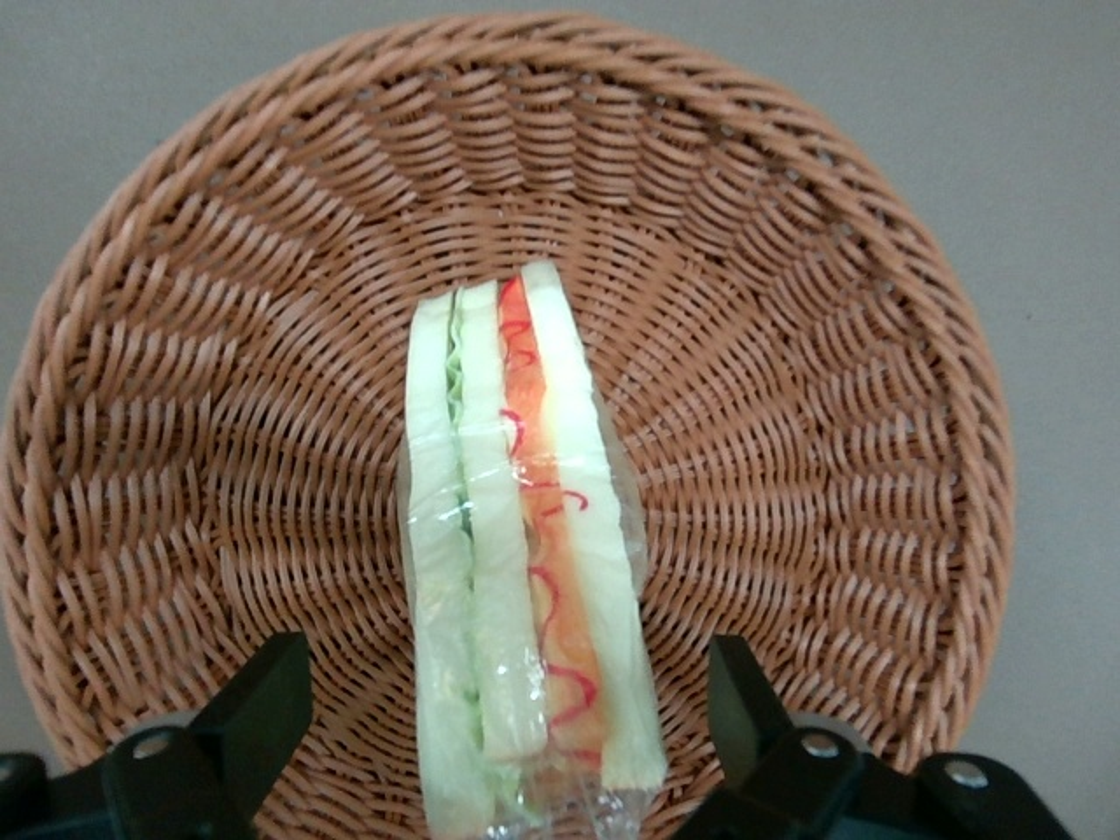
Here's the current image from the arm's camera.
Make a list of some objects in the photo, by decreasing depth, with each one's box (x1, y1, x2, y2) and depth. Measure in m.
brown wicker basket: [0, 16, 1013, 838], 0.229 m
wrapped sandwich: [399, 262, 665, 840], 0.133 m

